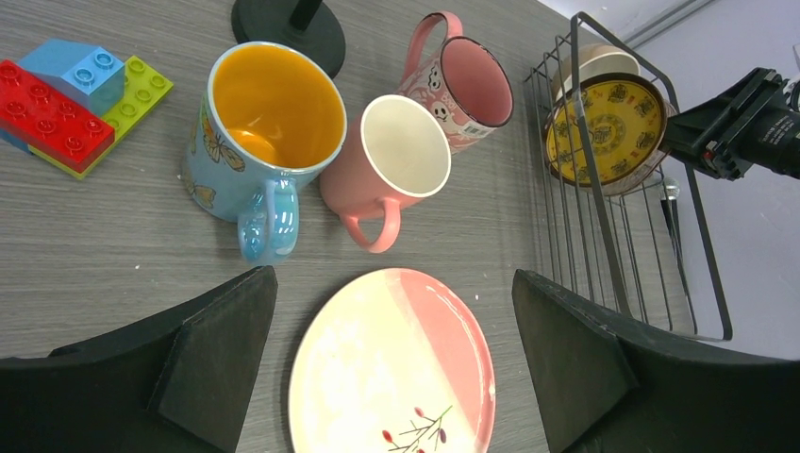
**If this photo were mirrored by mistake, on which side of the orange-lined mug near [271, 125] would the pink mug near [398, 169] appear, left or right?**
left

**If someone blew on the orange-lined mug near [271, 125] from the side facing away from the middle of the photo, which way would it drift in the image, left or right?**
right

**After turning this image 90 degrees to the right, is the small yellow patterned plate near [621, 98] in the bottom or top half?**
bottom

